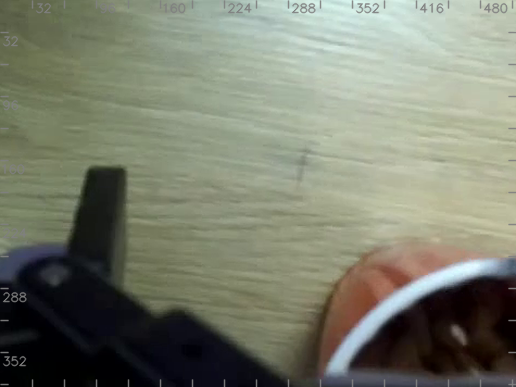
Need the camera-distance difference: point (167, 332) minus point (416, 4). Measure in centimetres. -19.6
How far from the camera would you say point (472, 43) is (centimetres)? 29.5
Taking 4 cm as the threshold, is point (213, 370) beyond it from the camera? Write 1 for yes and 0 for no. 1
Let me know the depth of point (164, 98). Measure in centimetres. 29.0
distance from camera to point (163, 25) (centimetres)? 28.6
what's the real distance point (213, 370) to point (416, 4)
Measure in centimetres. 22.9
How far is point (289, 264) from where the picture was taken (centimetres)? 30.3
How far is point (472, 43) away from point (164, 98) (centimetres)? 11.3
